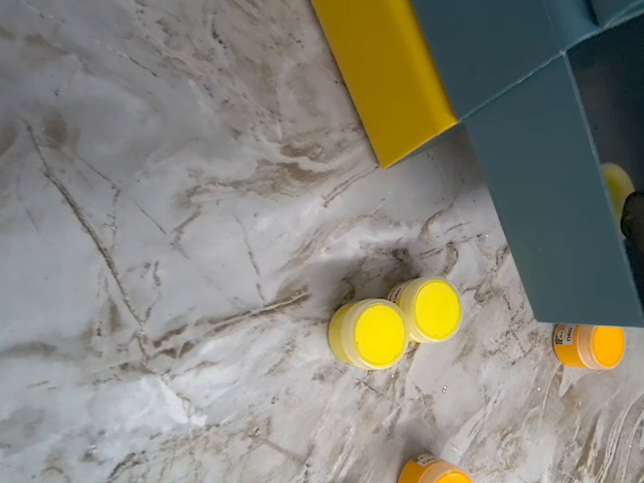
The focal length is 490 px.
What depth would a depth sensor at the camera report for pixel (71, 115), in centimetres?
24.6 cm
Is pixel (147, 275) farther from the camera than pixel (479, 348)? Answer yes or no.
No
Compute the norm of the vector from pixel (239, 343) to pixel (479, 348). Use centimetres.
14.7 cm
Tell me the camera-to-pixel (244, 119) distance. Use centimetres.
26.9 cm
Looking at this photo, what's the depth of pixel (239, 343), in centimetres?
25.1 cm
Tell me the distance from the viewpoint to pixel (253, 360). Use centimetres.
25.2 cm
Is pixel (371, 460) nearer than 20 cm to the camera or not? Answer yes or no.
No
